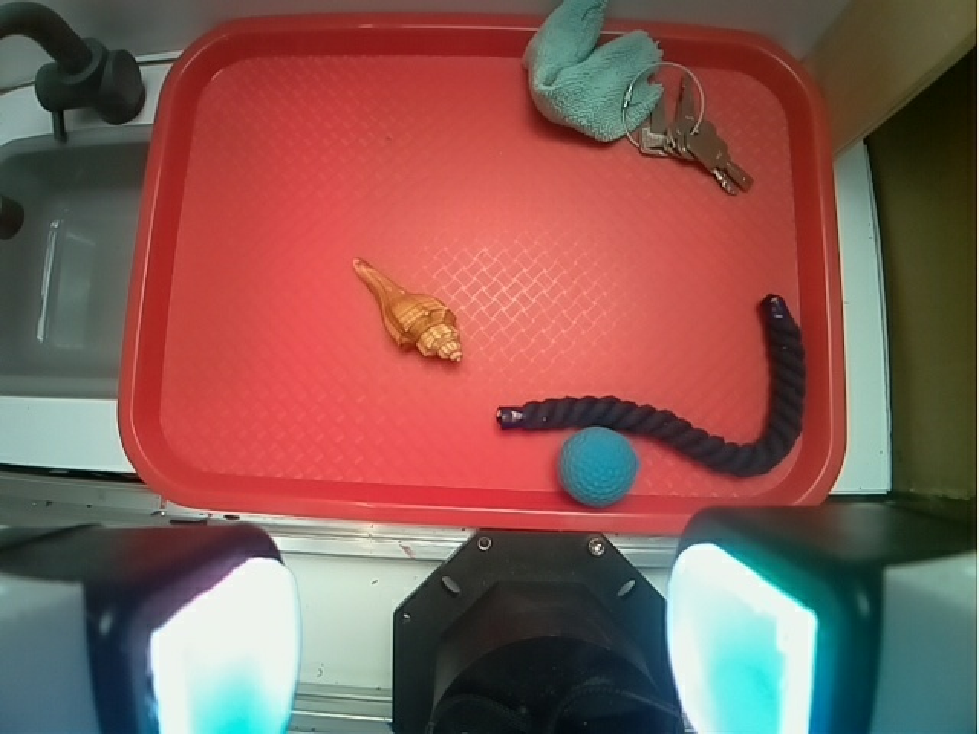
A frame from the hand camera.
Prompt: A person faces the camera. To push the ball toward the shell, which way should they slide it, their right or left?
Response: right

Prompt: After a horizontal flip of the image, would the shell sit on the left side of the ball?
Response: no

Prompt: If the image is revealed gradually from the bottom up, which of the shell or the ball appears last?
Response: the shell

